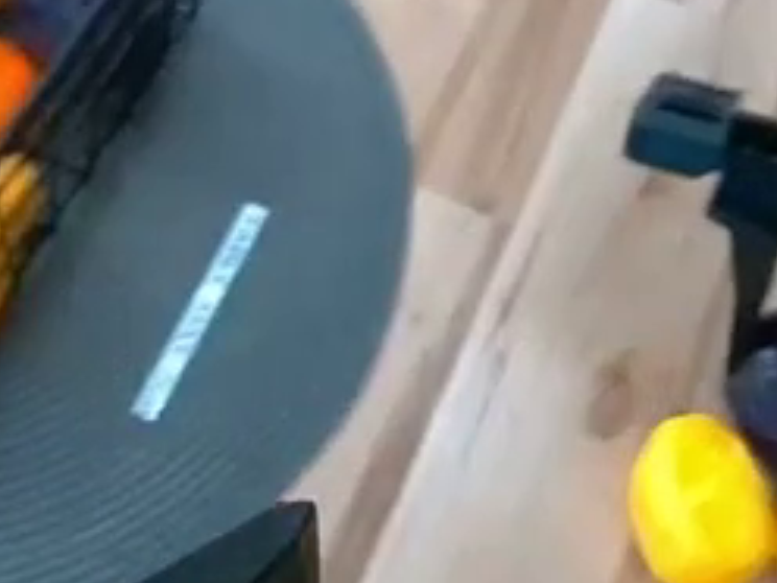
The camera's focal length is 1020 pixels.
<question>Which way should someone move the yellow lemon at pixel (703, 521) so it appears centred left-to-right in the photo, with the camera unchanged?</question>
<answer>left</answer>
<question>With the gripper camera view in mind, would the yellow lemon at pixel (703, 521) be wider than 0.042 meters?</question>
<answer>yes</answer>
